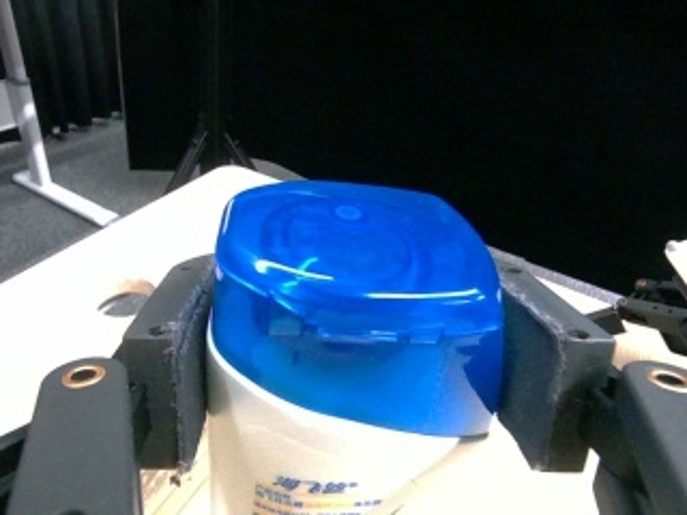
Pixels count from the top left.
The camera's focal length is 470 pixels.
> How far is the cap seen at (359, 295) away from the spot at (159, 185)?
about 188.5 cm
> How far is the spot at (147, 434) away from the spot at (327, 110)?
about 117.0 cm
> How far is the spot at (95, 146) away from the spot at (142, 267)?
about 188.2 cm
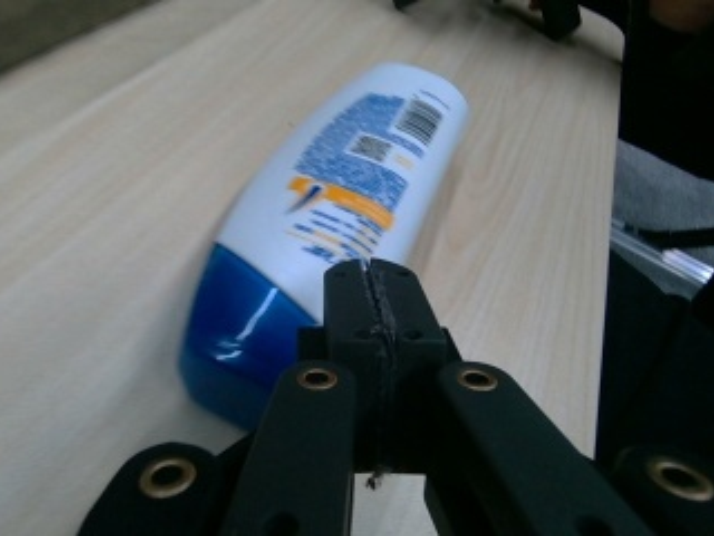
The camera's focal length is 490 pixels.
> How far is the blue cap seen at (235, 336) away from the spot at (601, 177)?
about 23.8 cm
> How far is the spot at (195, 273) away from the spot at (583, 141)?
about 24.4 cm
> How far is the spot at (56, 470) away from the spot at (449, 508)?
about 10.2 cm
